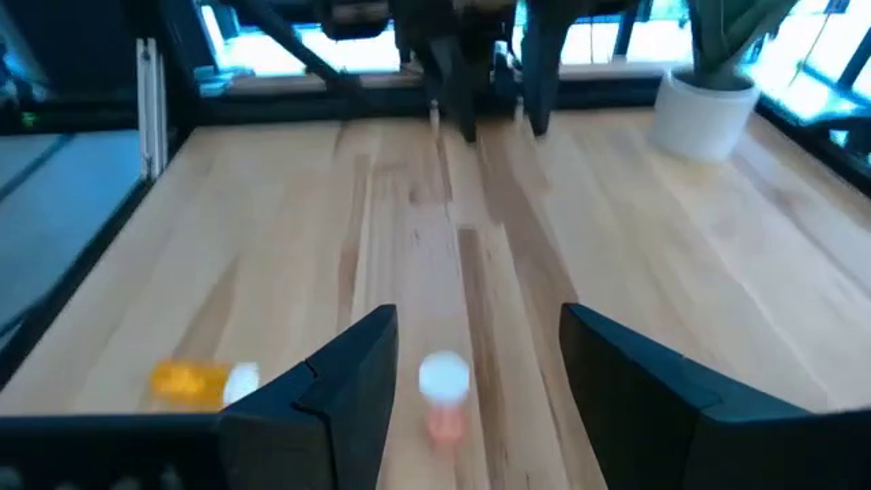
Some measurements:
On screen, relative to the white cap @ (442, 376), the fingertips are higher.
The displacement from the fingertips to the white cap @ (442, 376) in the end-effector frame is 1cm to the left, 9cm down and 9cm forward.
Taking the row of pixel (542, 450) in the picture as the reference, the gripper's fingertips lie above it.
